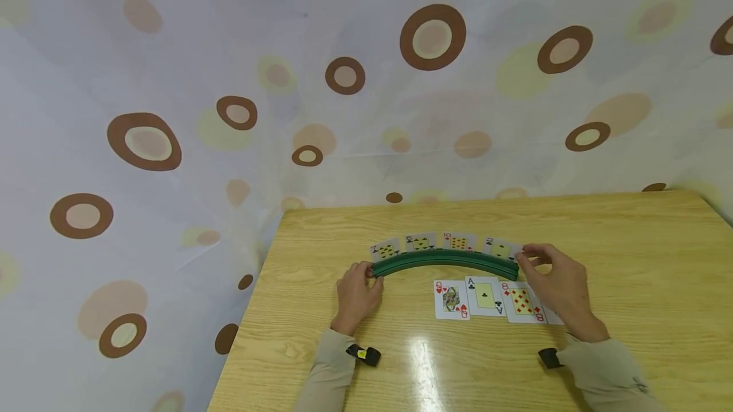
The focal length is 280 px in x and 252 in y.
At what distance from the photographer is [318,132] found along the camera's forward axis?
2.028 feet

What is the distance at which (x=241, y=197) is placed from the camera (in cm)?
65.2

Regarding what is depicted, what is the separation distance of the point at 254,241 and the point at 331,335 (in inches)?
13.51

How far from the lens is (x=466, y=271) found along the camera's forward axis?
621 mm

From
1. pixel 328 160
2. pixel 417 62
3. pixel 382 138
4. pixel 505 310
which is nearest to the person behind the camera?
pixel 417 62

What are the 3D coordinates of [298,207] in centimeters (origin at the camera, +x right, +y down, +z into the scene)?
(-18.0, 0.2, 83.4)

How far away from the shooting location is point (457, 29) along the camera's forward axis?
436 millimetres

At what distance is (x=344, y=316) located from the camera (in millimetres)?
515

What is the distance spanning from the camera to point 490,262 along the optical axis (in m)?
0.56

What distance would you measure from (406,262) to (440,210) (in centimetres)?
20.5

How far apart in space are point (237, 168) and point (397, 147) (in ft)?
1.16

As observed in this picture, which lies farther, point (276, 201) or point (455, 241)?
point (276, 201)

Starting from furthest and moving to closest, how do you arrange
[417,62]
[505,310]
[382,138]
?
[382,138] → [505,310] → [417,62]

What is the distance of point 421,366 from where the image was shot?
49.8 centimetres

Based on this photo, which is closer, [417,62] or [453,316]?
[417,62]

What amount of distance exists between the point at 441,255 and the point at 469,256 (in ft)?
0.18

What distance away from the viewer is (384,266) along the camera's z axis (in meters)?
0.62

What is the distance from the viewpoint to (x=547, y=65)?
459 mm

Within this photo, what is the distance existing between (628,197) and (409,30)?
63.6cm

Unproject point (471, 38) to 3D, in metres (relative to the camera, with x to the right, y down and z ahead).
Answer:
(0.174, -0.292, 0.442)

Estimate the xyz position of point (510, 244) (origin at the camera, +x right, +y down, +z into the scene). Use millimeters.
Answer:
(277, 77, 523)

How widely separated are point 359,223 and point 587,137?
0.53 metres

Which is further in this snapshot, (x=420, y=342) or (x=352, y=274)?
(x=352, y=274)
